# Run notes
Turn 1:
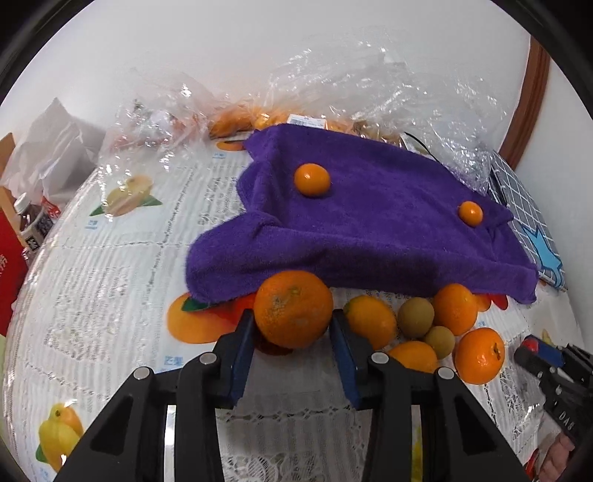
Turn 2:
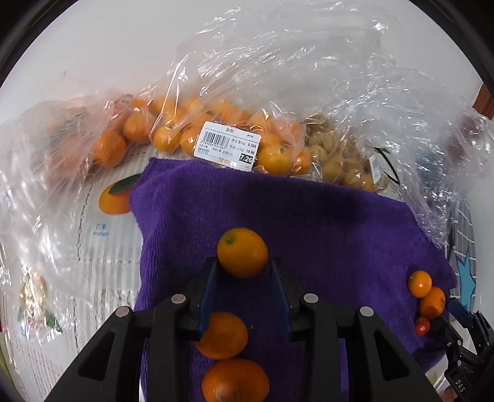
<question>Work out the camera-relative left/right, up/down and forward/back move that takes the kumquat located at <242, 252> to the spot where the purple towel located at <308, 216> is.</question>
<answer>2 in right, 1 in up and 2 in forward.</answer>
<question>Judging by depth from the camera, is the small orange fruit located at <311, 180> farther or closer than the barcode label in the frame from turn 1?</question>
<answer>Closer.</answer>
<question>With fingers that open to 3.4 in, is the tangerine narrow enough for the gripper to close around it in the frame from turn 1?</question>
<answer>Yep.</answer>
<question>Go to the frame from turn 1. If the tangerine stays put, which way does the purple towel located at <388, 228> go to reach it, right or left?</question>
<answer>Left.</answer>
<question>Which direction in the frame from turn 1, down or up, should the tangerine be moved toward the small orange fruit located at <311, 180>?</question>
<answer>Up.</answer>
